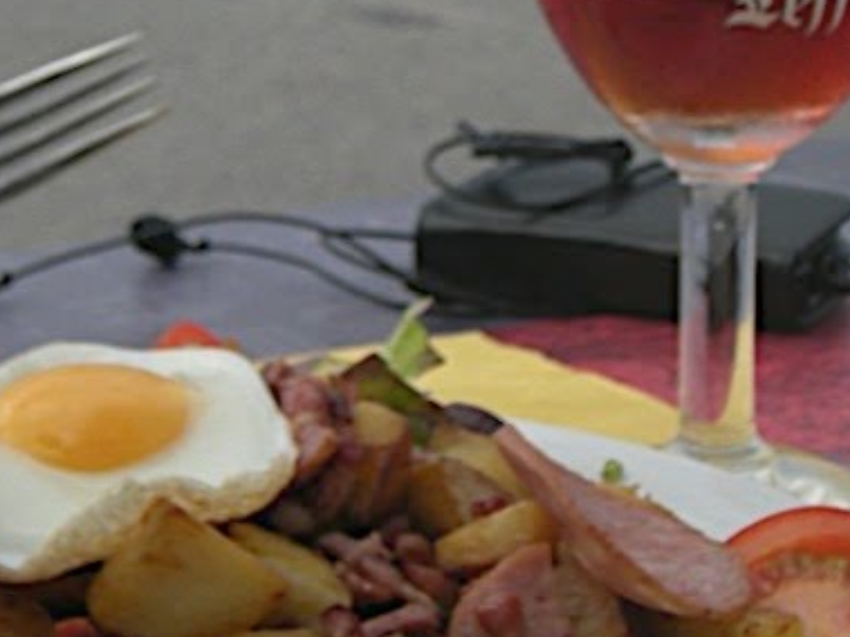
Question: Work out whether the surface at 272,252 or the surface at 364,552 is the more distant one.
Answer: surface at 272,252

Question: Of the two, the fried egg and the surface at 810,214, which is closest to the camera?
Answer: fried egg

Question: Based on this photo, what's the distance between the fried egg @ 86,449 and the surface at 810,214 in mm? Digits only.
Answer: 337

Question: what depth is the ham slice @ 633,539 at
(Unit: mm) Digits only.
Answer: 799

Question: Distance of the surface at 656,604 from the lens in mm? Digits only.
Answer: 786

